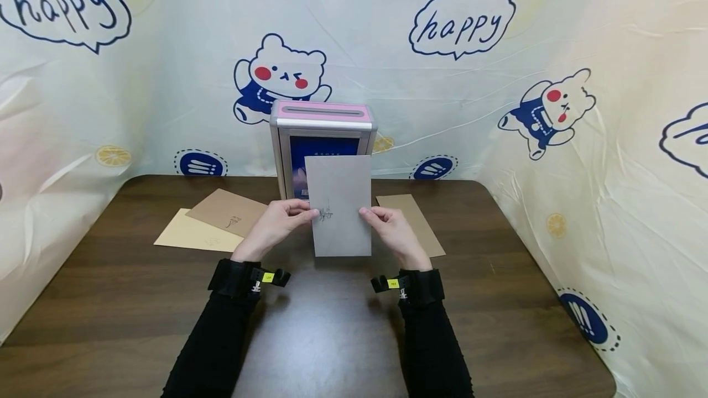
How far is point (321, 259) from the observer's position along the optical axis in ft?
1.862

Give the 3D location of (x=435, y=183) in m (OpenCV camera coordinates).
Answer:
(0.256, -0.053, 0.841)

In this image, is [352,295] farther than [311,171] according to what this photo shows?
Yes

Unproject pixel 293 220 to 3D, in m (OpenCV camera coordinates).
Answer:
(-0.108, 0.041, 0.442)

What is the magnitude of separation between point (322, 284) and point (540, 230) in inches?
20.67

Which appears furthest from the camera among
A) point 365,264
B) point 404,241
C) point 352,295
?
point 365,264

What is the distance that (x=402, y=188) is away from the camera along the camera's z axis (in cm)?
79.9

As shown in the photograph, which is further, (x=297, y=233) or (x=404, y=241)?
(x=297, y=233)

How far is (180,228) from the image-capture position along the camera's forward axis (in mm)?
576

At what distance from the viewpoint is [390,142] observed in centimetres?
67.0

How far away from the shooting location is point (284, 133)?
1.569 feet

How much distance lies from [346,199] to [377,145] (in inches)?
10.47

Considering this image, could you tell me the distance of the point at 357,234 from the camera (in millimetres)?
491

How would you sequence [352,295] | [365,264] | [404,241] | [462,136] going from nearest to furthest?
[404,241] < [352,295] < [365,264] < [462,136]

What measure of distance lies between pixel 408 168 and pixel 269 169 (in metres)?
0.401

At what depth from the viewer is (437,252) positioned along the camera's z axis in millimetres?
617

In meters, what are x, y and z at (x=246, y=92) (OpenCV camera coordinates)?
(-0.223, -0.240, 0.527)

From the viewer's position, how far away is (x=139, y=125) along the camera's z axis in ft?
1.883

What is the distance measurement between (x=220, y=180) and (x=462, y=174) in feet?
2.360

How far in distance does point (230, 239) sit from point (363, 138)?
37.9 cm

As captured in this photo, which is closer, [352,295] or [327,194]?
[327,194]

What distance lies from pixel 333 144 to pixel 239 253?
292 mm

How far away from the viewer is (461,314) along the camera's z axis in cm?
52.4
